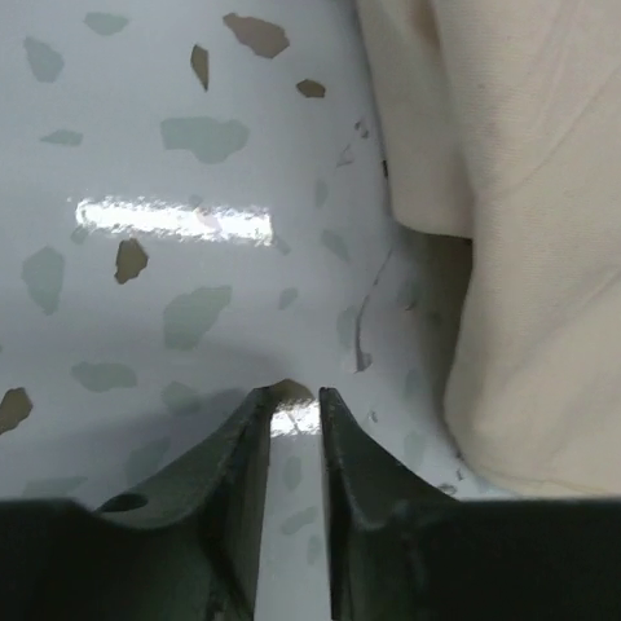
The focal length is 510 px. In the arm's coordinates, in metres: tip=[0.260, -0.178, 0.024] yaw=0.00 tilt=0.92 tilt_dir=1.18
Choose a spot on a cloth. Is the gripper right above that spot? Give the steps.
Cloth: pixel (558, 128)
Where the gripper would land: (277, 390)
Error right in the picture: about 0.050 m
Error up in the picture: about 0.073 m
Picture right, in the arm's axes = (cos(yaw), sin(yaw)) = (cos(0.00), sin(0.00)) = (1.000, 0.000)
Picture up, in the arm's axes = (-sin(yaw), cos(yaw)) = (0.000, 1.000)
Move = error right * picture right + error up * picture up = 0.050 * (1.000, 0.000) + 0.073 * (0.000, 1.000) = (0.050, 0.073) m
Goal = tip + move = (0.260, -0.178) + (0.050, 0.073) = (0.310, -0.105) m
Distance to move = sqrt(0.050^2 + 0.073^2) = 0.088 m
Lined up (within 0.02 m)? 0.088 >= 0.02, so no
